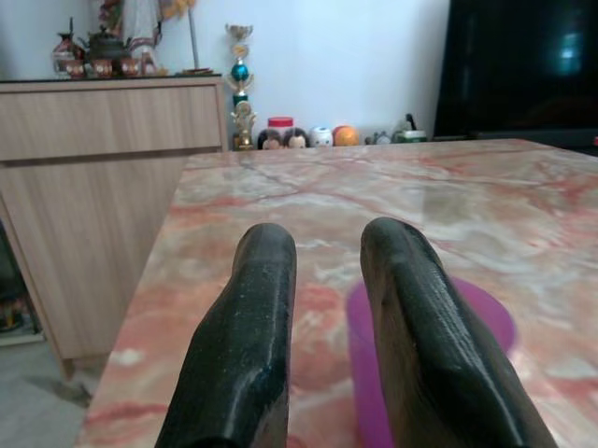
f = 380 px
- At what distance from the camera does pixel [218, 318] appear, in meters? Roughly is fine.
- 0.06 meters
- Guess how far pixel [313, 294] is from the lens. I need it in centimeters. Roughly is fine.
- 33 centimeters
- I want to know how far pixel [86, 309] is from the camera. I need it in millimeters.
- 1082 millimeters
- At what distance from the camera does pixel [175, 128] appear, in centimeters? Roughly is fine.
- 93 centimeters
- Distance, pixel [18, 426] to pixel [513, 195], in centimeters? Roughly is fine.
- 129 centimeters
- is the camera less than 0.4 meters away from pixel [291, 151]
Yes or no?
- No
